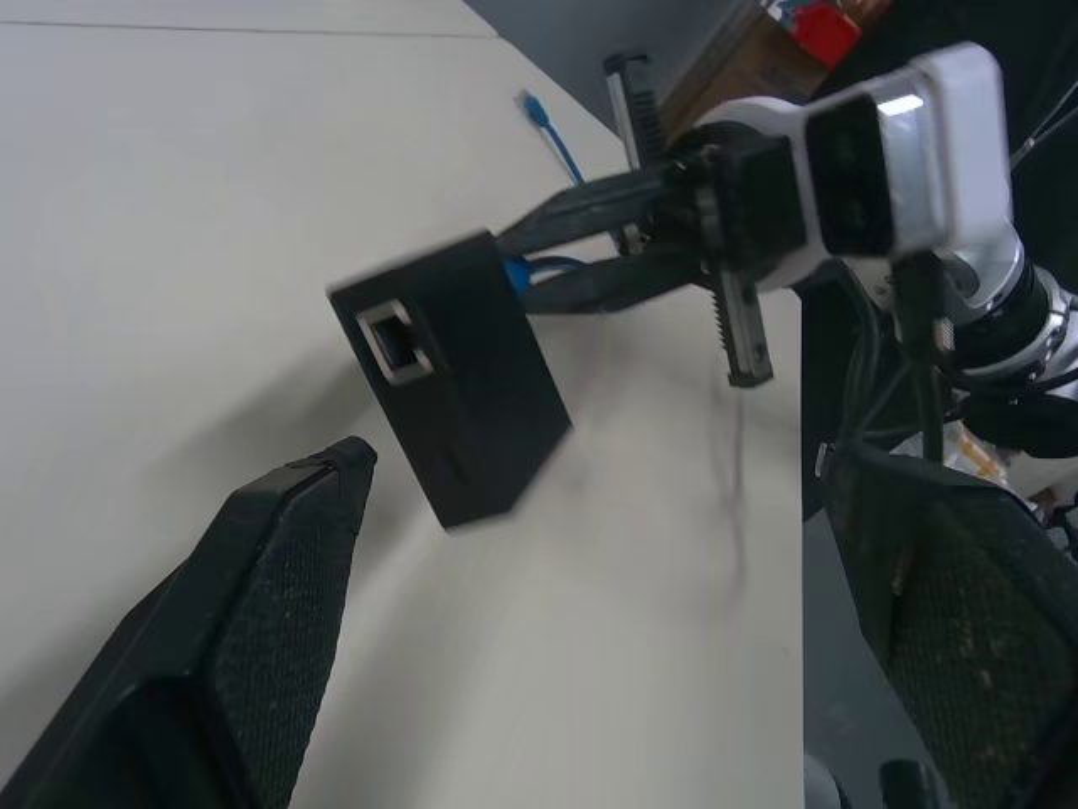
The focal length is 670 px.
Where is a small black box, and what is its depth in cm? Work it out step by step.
Position in the image: (435, 327)
Edges: (409, 262), (511, 507)
Size in pixels = √((511 − 409)² + (507 − 262)²) = 265 px
Real size ≈ 5.4 cm
Depth = focal length × real size / size in pixels = 670 × 5.4 / 265 = 13.7 cm
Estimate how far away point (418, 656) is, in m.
0.16
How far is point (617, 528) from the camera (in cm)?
24.7
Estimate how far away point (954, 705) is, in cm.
6.8
